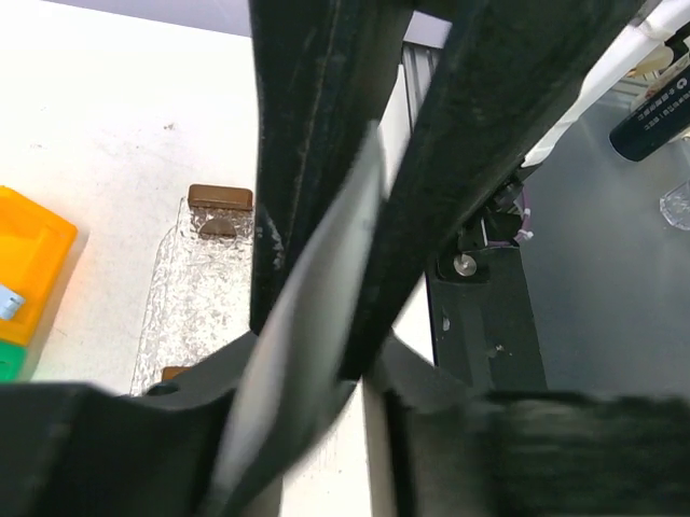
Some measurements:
[request] camera-to-spot at pixel 245,369 minus camera-to-spot at pixel 359,224, in cm?
[reply] 2.9
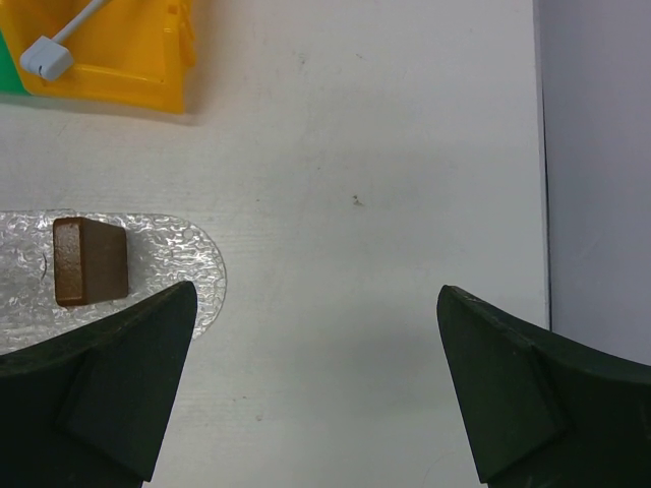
[request] camera-to-spot at pixel 260,83 minus camera-to-spot at pixel 504,443, in cm?
[reply] 26.8
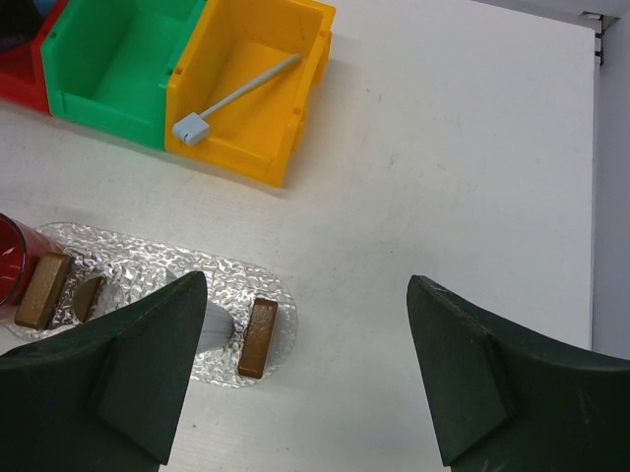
[request] camera-to-spot at pixel 267,339 minus camera-to-spot at pixel 464,334, in cm?
[reply] 19.7
